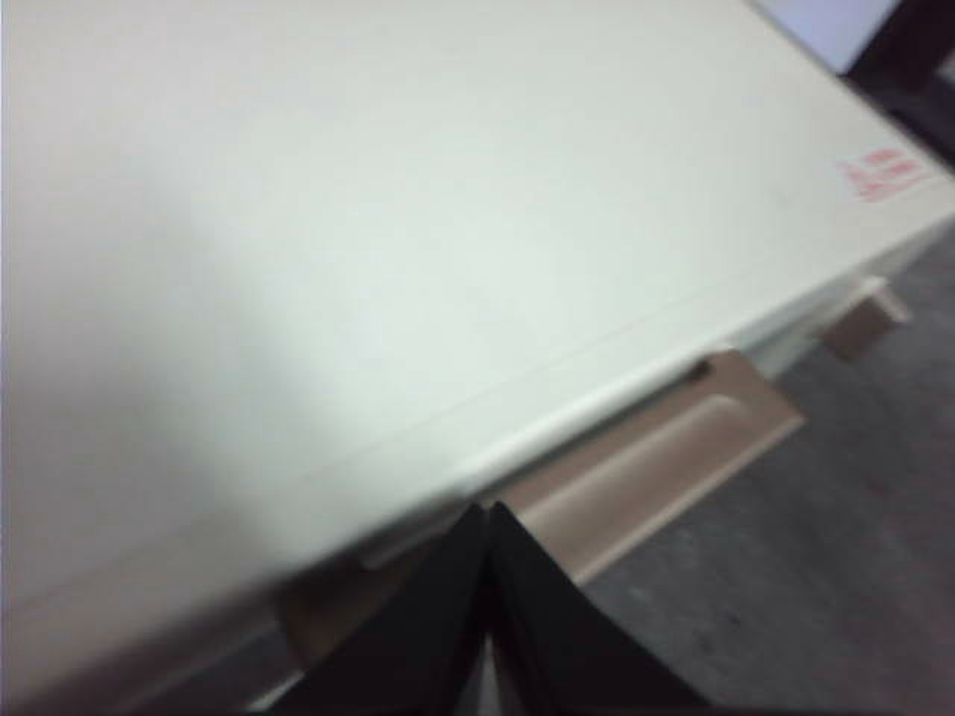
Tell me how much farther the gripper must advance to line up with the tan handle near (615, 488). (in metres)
Approx. 0.025 m.
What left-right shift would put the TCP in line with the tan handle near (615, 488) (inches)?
Right 1.1 in.
